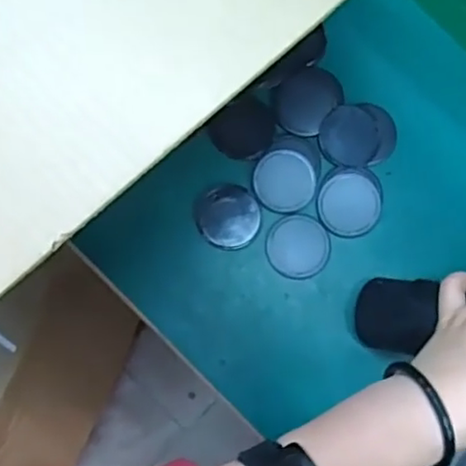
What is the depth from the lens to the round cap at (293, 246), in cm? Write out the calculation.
Edge pixels: (265, 246), (330, 246)
Physical size parallel to the image plane ≈ 5.2 cm
Size in pixels = 330 - 265 = 65 px
Focal length ≈ 640 px
Distance = focal length · physical size / size in pixels = 640 · 5.2 / 65 = 51.2 cm
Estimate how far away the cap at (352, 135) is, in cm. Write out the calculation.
Edge pixels: (349, 104), (349, 167)
Physical size parallel to the image plane ≈ 5.1 cm
Size in pixels = 167 - 104 = 63 px
Distance = focal length · physical size / size in pixels = 640 · 5.1 / 63 = 51.8 cm
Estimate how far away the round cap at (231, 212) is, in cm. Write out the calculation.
Edge pixels: (193, 216), (261, 216)
Physical size parallel to the image plane ≈ 5.4 cm
Size in pixels = 261 - 193 = 68 px
Distance = focal length · physical size / size in pixels = 640 · 5.4 / 68 = 50.8 cm
